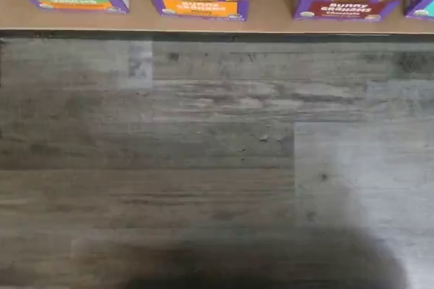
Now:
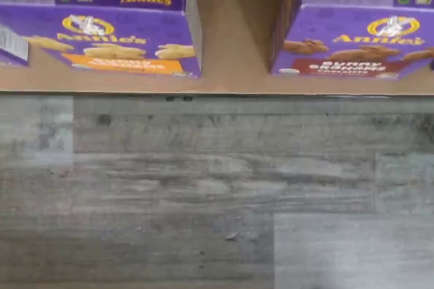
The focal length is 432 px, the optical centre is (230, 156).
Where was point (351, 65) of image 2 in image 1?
[348, 7]
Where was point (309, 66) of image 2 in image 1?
[321, 8]
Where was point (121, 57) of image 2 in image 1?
[202, 0]
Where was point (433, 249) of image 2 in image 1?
[407, 147]
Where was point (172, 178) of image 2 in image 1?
[222, 97]
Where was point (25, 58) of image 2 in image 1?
[128, 7]
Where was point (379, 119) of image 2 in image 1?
[369, 56]
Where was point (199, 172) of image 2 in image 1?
[241, 93]
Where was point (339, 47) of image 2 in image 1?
out of view
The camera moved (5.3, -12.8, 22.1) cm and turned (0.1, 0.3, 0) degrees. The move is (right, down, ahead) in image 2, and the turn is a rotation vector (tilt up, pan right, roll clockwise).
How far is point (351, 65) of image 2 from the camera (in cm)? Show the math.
Match in image 1: (348, 7)
Lens distortion: small
Corrected for the turn = (348, 7) rotated by (-0.1, -0.3, 0) degrees = (346, 8)
Shift in y = 8 − 65 = -57 px
Pixels from centre = 8 − 156 = -148 px
Depth = (focal length × move down − pixels from centre × move ahead) ÷ shift = (432 × (-12.8) − (-148) × 22.1) ÷ (-57) = (-5529.6 − (-3270.8)) ÷ (-57) = -2258.8 ÷ (-57) = 39.6 cm
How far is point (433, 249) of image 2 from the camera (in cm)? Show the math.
Match in image 1: (407, 147)
Lens distortion: small
Corrected for the turn = (407, 147) rotated by (-0.1, -0.3, 0) degrees = (404, 148)
Shift in y = 148 − 249 = -101 px
Pixels from centre = 148 − 156 = -8 px
Depth = (focal length × move down − pixels from centre × move ahead) ÷ shift = (432 × (-12.8) − (-8) × 22.1) ÷ (-101) = (-5529.6 − (-176.8)) ÷ (-101) = -5352.8 ÷ (-101) = 53.0 cm
